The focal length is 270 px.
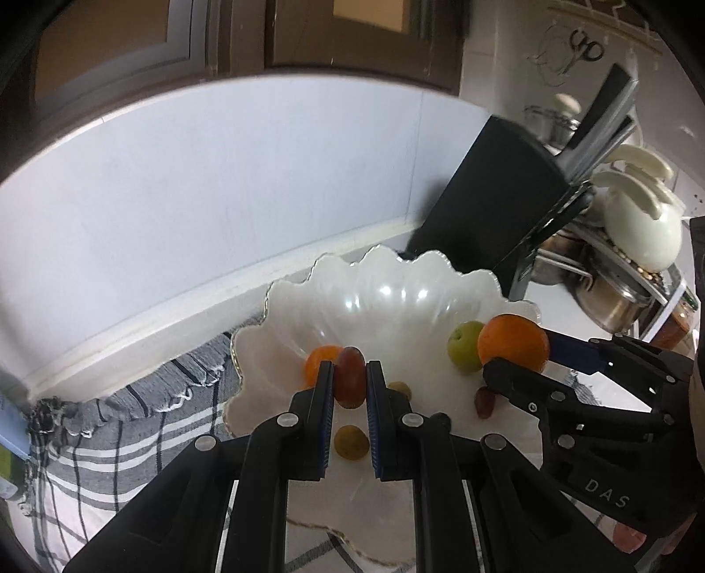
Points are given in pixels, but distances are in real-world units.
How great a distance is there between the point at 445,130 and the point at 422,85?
97mm

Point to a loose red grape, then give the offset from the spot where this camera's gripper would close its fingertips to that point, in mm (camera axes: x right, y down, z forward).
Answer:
(485,401), offset (122, 56, 78)

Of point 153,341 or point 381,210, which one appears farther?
point 381,210

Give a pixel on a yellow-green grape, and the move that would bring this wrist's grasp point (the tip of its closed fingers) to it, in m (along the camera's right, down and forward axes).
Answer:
(350, 443), offset (0.001, 0.068, 0.045)

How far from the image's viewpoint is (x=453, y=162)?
1.214 feet

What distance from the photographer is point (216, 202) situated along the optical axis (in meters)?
0.21

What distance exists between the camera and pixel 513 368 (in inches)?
4.49

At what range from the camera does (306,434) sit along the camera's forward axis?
0.07 meters

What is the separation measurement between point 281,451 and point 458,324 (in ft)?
0.82

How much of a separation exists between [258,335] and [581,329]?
441mm

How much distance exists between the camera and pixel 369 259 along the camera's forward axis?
282 mm

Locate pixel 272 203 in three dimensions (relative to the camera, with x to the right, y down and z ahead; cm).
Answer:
(-7.6, -9.4, 24.6)

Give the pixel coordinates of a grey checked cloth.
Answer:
(132,432)

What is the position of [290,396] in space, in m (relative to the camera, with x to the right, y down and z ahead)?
(-0.047, 0.076, 0.202)

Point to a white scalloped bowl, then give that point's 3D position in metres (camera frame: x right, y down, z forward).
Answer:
[384, 277], at (0.036, -0.023, 0.284)

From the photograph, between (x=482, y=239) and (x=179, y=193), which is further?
(x=482, y=239)

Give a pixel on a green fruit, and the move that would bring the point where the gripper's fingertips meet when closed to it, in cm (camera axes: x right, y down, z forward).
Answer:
(463, 348), offset (10.3, 1.0, 9.7)

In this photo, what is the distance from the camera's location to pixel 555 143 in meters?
0.26

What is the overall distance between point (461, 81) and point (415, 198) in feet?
0.90

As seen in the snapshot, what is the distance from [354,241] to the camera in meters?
0.34

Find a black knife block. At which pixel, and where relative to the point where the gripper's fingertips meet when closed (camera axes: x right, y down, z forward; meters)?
(494, 194), offset (0.147, -0.142, 0.102)

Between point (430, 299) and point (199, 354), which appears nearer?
point (199, 354)

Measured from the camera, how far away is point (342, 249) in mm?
328
